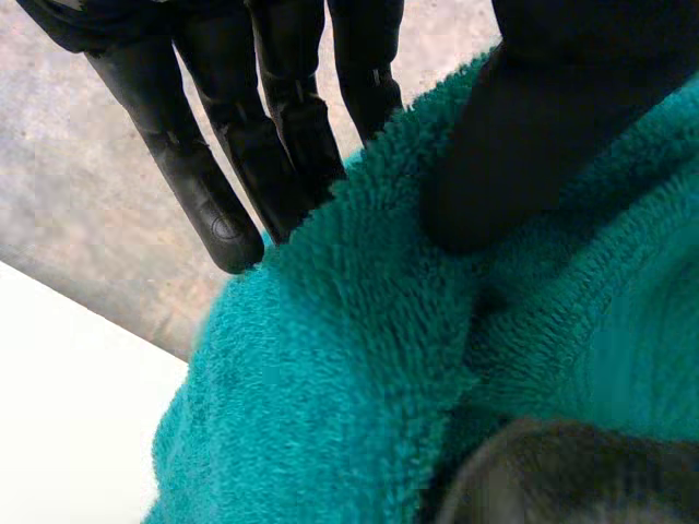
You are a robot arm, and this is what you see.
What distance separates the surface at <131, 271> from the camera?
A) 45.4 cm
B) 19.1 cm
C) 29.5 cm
A
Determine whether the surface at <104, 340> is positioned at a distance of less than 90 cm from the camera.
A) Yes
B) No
A
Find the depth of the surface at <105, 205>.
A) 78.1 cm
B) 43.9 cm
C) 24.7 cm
B
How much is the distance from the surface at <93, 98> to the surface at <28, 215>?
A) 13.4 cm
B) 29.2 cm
A
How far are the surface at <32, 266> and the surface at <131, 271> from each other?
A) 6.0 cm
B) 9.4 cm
B
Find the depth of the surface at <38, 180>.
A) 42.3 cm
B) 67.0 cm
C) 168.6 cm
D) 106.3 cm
A
